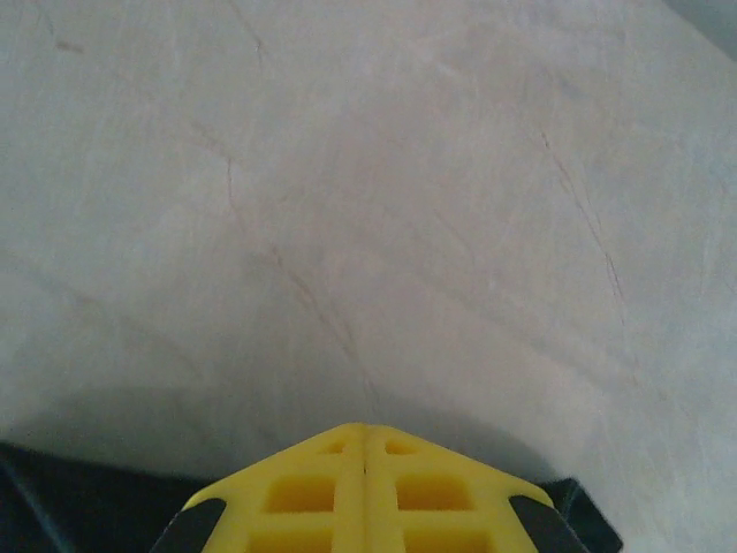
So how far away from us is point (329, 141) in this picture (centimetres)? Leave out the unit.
16.8
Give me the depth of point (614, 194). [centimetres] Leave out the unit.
18.7
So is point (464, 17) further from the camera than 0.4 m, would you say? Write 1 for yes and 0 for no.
0
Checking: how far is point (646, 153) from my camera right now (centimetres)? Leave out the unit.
18.9
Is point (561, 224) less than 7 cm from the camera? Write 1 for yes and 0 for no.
0
